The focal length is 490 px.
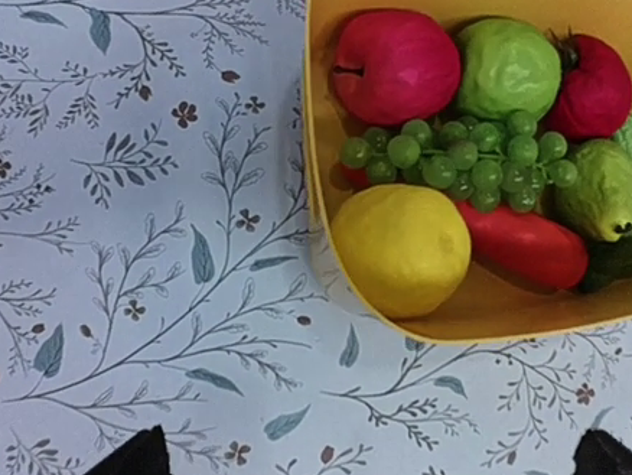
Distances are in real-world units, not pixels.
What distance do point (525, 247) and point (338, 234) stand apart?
4.84 inches

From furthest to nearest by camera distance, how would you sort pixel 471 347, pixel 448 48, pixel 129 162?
pixel 471 347, pixel 129 162, pixel 448 48

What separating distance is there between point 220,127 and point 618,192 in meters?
0.255

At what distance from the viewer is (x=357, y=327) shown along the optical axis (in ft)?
0.980

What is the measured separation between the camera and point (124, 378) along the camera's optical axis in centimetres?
26.8

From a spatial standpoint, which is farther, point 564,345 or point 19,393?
point 564,345

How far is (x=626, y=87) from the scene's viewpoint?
0.943ft

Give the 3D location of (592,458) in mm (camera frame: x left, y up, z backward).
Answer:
(-54, -46, -82)

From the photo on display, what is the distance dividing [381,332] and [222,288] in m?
0.101

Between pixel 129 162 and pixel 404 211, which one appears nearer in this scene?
pixel 404 211

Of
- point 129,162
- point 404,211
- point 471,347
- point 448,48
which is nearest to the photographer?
point 404,211

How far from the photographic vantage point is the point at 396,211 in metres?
0.239

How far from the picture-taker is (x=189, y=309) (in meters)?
0.282

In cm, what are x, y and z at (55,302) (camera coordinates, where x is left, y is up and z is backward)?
(15.6, -4.0, -26.6)

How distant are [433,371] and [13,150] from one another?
305 mm

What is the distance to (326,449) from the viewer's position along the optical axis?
28.2 cm

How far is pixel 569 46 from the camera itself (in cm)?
29.8

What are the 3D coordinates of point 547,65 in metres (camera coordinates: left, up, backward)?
(-0.143, 0.107, -0.269)

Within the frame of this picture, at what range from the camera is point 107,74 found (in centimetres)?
29.3

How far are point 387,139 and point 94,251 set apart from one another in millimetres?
187

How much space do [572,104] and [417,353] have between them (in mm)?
196

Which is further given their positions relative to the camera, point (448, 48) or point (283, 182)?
point (283, 182)

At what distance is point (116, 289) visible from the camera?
275mm
